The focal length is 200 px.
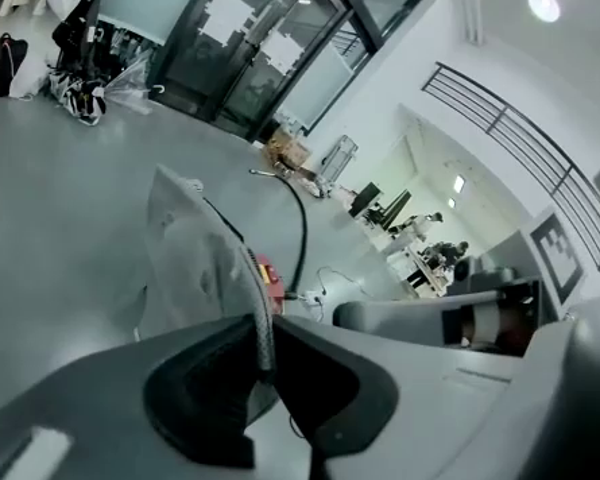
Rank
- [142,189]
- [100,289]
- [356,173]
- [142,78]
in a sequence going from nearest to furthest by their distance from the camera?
[100,289] → [142,189] → [142,78] → [356,173]

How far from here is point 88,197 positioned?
630 millimetres

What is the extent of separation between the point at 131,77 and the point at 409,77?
14.700 ft

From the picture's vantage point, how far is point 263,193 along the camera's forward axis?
77.79 inches

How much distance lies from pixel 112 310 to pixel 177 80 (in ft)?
8.232

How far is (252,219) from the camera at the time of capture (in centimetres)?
152.2

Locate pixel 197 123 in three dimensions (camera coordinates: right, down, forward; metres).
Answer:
(-1.237, -1.455, 2.059)

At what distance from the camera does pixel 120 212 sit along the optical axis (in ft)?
2.411

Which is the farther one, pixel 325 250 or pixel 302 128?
pixel 302 128

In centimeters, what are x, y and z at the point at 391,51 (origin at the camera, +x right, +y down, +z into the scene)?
(166.4, -298.7, 247.9)

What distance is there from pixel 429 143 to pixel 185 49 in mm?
5866

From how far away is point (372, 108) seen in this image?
3333mm

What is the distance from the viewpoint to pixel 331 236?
8.130 ft

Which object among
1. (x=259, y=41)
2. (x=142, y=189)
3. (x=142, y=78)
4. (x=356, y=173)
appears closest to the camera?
(x=142, y=189)

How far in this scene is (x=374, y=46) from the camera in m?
2.527

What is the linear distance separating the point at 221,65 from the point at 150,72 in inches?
33.71

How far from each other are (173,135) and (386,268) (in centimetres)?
343.0

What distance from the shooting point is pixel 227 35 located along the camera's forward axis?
5.038 feet

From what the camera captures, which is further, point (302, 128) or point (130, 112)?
point (302, 128)

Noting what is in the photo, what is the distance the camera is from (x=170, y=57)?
1.391m

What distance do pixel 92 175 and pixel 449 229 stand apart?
7.879 metres

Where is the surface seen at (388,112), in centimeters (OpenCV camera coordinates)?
(190.6, -251.8, 362.0)

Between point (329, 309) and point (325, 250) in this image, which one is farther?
point (325, 250)
